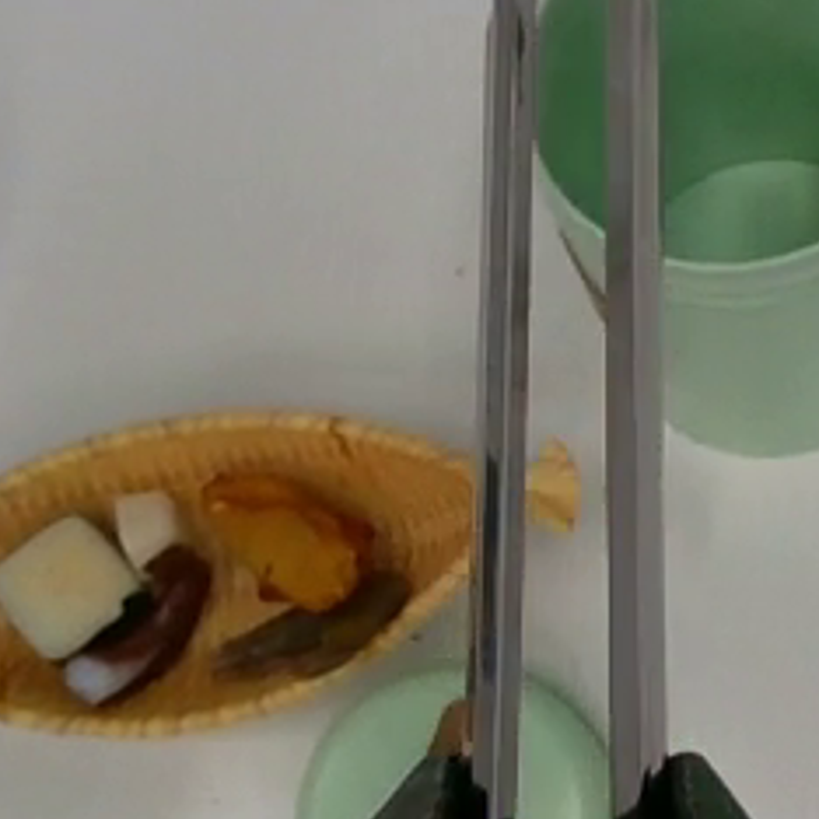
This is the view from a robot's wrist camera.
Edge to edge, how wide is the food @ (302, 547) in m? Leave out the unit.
0.033
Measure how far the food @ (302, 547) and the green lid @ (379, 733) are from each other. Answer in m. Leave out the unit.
0.065
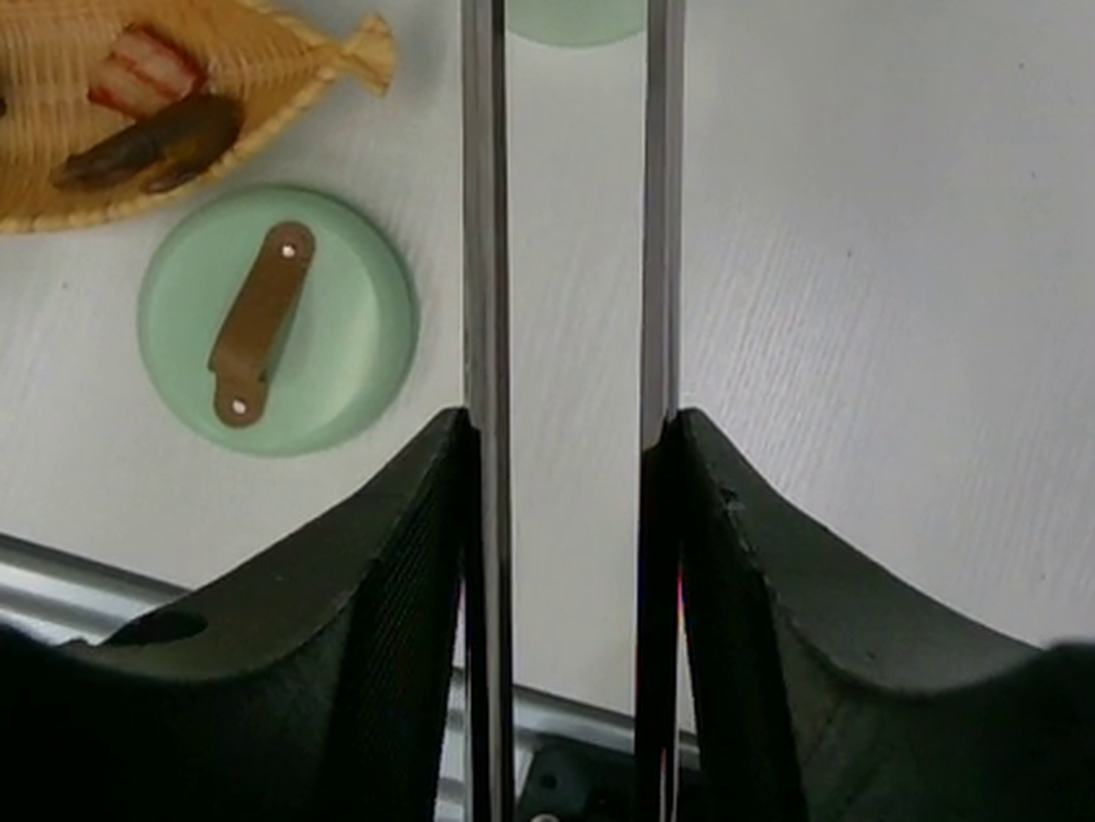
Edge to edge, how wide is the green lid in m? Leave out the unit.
0.106
